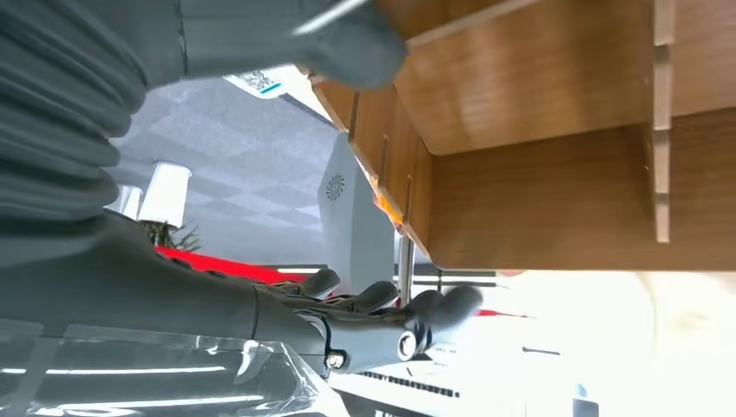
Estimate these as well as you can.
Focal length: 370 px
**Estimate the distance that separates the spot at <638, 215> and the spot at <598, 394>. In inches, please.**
21.7 inches

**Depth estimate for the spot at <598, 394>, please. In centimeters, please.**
55.6 centimeters

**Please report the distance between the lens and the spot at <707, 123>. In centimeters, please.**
13.8 centimeters

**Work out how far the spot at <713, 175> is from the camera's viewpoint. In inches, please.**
5.2 inches

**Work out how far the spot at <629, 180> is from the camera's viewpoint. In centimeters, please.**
14.7 centimeters

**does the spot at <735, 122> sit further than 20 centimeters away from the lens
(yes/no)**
No

